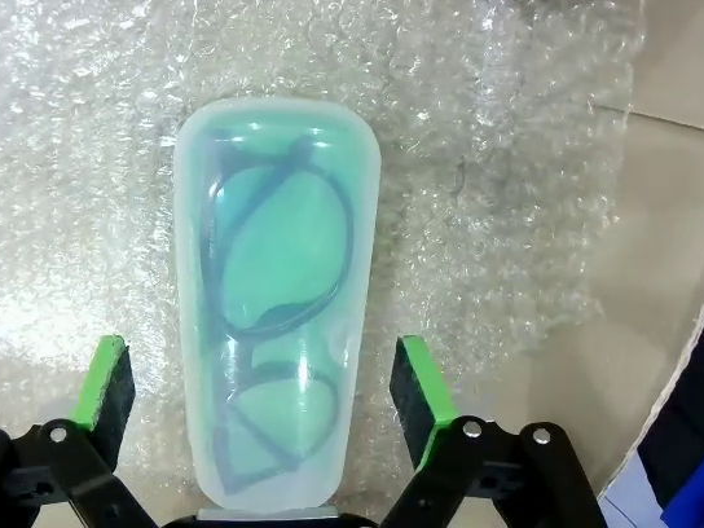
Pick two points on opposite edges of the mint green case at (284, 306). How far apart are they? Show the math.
True size ≈ 5.9 cm
Opposite edges: (180, 298), (362, 312)
Size in pixels = √((362 - 180)² + (312 - 298)²) = 183 px
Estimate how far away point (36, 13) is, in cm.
13.4
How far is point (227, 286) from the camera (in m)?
0.143
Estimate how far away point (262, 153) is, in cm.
13.5
